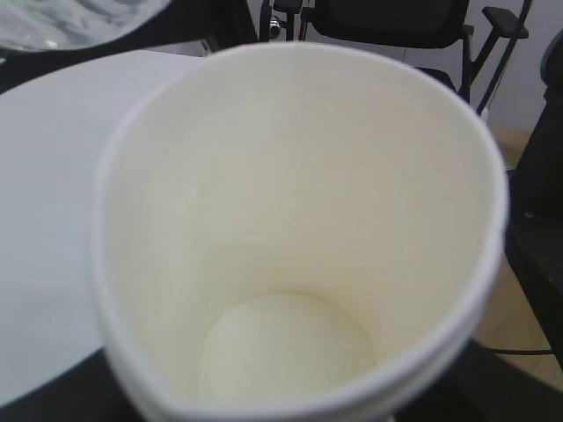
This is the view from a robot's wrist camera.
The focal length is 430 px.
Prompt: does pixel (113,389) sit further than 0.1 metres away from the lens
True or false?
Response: false

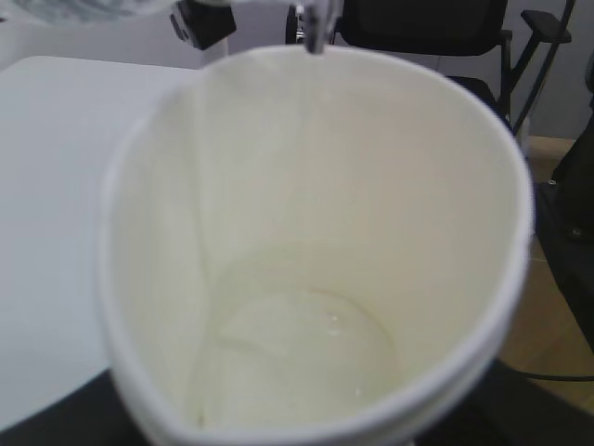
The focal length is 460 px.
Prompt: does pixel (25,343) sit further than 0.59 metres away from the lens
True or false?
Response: false

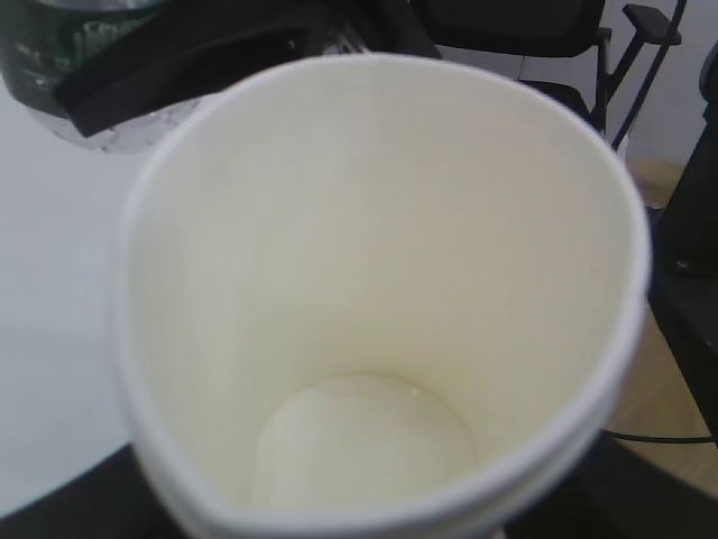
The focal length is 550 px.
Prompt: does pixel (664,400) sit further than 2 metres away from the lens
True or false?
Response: false

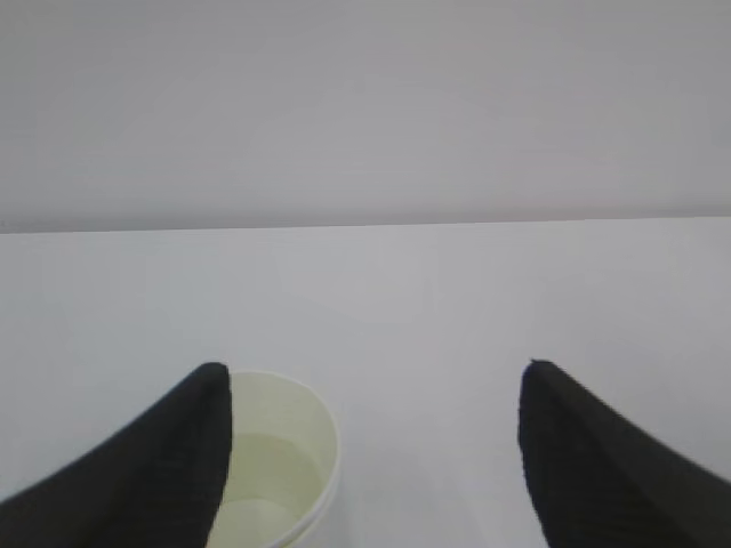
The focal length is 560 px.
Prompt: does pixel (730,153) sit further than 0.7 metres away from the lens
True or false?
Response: false

